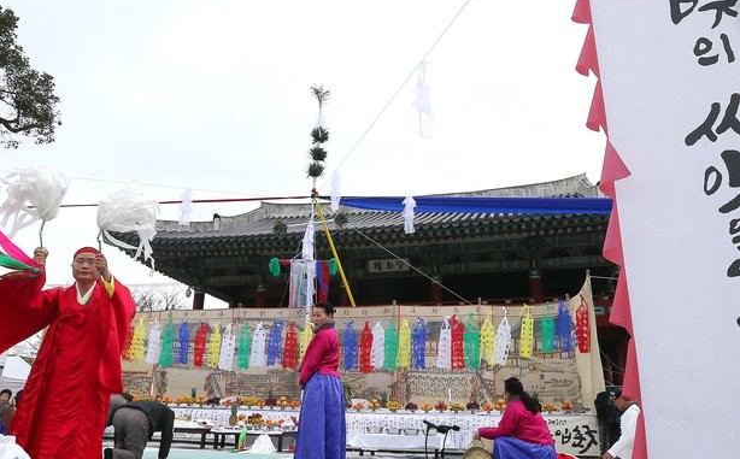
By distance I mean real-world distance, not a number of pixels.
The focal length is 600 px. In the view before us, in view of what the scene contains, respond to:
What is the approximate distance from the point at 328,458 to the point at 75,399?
8.67 feet

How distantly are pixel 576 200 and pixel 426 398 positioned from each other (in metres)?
5.76

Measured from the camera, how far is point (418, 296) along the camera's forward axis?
533 inches

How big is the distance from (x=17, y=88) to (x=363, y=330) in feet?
23.7

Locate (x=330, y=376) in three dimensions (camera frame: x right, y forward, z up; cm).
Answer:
(-34, 519, -128)

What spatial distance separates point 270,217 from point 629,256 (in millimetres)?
14632

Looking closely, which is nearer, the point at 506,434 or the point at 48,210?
the point at 48,210

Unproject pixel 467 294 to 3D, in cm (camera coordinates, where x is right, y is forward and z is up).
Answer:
(213, 1314, -144)

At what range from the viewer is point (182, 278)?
48.3ft

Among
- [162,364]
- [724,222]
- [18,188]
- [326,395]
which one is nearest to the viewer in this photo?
[724,222]

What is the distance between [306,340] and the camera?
420 inches

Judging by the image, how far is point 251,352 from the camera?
36.6 ft

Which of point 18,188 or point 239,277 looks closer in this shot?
point 18,188

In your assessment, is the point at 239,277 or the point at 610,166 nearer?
the point at 610,166

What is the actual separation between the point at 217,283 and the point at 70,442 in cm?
1207

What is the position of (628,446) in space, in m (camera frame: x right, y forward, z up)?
(2.56, 5.94, -2.15)

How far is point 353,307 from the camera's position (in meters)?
11.0

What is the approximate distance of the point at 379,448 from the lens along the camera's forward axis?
9230mm

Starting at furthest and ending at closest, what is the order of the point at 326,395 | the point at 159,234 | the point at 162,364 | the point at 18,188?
1. the point at 159,234
2. the point at 162,364
3. the point at 326,395
4. the point at 18,188

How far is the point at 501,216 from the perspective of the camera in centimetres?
1167

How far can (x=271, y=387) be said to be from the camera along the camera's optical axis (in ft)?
35.9

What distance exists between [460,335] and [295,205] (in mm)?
7754

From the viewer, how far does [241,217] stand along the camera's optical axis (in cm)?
1697
